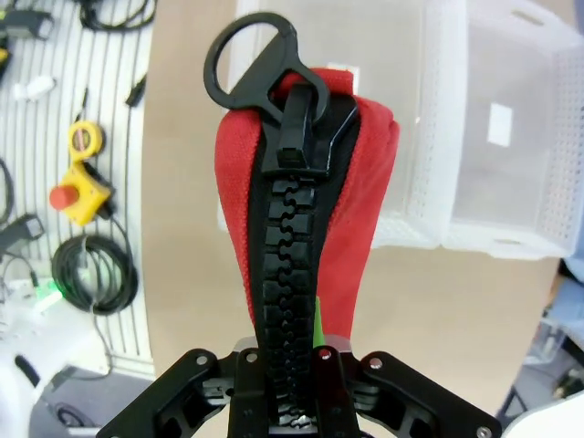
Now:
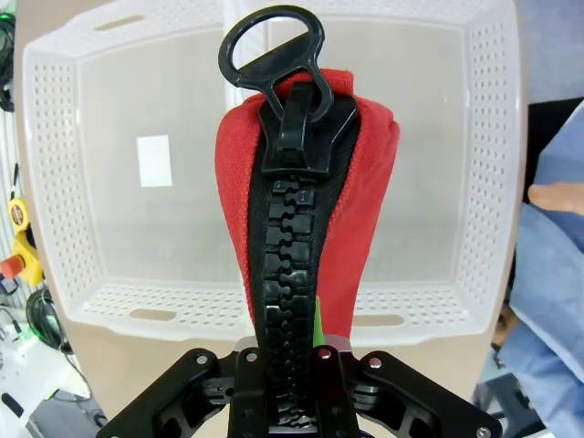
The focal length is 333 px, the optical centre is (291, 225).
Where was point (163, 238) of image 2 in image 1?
hidden
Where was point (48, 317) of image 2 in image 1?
[80, 270]
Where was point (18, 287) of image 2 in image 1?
[44, 234]
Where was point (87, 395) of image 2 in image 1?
[105, 371]
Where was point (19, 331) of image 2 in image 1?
[36, 286]
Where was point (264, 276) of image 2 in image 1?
on the gripper
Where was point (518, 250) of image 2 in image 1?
hidden
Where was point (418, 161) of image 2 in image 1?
[523, 136]
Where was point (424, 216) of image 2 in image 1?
[523, 176]
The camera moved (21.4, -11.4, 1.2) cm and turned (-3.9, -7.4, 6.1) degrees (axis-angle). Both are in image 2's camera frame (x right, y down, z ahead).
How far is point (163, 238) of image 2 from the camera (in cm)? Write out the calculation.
In image 1: hidden, so can't triangulate
Depth ≈ 33.3 cm
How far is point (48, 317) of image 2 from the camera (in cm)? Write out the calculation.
In image 1: (80, 270)
Lens distortion: too large to triangulate
Depth ≈ 55.3 cm
